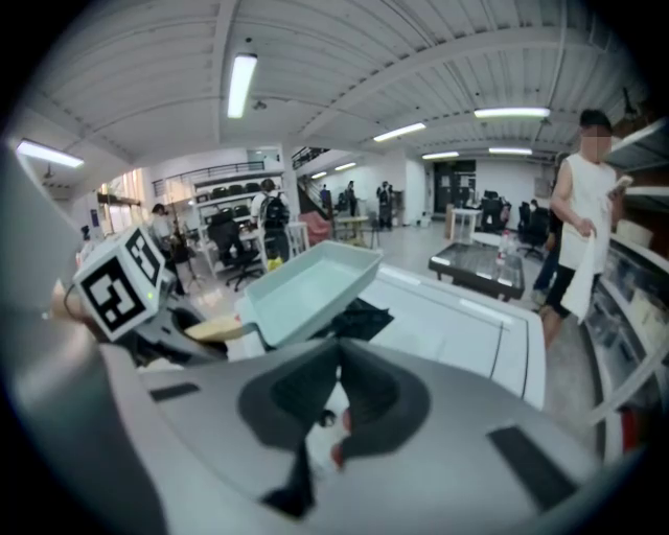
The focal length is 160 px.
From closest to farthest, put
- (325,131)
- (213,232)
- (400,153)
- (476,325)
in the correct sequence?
(476,325) < (213,232) < (325,131) < (400,153)

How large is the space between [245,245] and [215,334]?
9.585 ft

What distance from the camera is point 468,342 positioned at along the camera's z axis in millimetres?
270

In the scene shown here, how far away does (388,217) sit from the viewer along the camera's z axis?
4.597 m

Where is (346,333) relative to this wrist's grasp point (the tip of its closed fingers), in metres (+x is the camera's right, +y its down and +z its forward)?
(0.020, 0.066, 0.149)

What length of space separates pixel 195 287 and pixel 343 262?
11.095ft

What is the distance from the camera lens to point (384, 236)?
4.122 m

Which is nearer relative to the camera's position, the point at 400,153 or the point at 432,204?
the point at 400,153

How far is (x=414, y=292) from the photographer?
478mm

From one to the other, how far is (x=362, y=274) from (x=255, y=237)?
2.788 meters

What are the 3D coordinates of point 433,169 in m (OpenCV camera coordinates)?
(3.775, -3.782, 5.172)

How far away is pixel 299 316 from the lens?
0.739ft

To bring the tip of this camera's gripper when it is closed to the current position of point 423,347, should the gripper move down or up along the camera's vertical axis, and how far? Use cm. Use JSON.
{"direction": "down", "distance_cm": 7.4}

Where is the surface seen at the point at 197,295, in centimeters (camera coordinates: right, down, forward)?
(-238.4, 52.2, 209.0)

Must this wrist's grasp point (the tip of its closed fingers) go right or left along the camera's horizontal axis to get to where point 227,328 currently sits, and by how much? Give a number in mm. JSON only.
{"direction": "left", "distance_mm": 139}

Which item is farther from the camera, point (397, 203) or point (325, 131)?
point (397, 203)

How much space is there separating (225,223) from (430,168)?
22.362 feet

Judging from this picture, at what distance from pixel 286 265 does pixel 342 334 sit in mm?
166

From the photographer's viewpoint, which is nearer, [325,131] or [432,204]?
[325,131]

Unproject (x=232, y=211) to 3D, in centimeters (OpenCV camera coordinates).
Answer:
(-208.8, -103.7, 266.2)

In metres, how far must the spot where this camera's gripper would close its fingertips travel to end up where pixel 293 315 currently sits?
0.141

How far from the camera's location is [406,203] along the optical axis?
15.564 feet

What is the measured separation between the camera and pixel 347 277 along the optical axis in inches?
11.18

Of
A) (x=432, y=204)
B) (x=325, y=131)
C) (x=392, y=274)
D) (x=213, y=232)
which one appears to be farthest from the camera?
(x=432, y=204)

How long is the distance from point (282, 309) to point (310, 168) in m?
6.698

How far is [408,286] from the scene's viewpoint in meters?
0.511

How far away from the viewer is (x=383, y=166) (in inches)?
186.90
